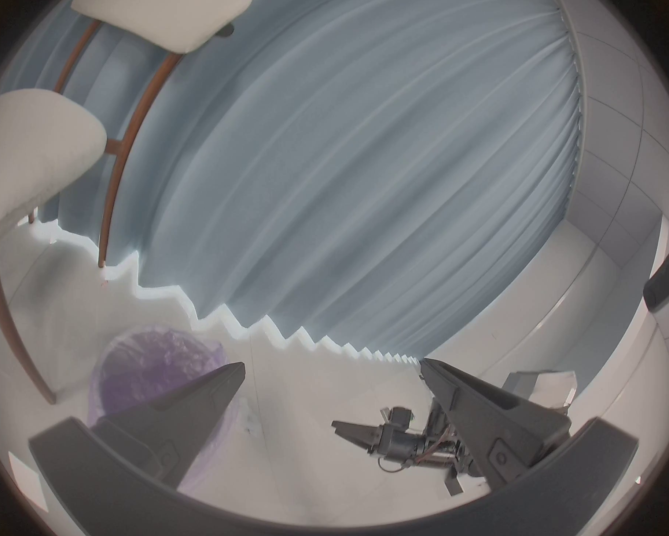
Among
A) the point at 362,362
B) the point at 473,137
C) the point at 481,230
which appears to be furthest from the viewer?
the point at 362,362

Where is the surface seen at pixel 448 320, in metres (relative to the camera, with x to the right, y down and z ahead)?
(1.015, 0.458, 1.496)

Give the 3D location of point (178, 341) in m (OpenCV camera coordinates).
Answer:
(-0.280, 0.131, 0.266)

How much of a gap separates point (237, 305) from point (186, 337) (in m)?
0.38

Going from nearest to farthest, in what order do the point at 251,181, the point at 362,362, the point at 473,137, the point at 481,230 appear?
1. the point at 251,181
2. the point at 473,137
3. the point at 481,230
4. the point at 362,362

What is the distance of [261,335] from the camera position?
2.441 feet

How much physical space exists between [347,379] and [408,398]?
762 mm

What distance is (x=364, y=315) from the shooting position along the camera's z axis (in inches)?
37.85

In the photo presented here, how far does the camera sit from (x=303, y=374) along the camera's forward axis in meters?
0.75

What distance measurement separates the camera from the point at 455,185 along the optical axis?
1.876 ft

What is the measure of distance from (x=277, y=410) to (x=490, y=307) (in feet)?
7.82

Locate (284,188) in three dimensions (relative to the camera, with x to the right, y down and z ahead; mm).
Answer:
(-114, -182, 407)

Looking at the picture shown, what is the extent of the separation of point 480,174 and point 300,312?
952 millimetres

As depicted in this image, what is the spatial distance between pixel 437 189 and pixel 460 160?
150mm

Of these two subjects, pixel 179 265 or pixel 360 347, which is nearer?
pixel 179 265

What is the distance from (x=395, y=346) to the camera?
1.42m

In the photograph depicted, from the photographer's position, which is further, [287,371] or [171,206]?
[287,371]

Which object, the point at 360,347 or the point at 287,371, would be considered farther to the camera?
the point at 360,347

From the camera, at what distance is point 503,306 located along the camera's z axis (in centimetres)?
171.8

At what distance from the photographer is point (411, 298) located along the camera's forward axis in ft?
3.29

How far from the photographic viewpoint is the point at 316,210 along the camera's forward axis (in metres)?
0.53

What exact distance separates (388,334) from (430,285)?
1.498 ft

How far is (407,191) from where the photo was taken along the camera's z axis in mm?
606
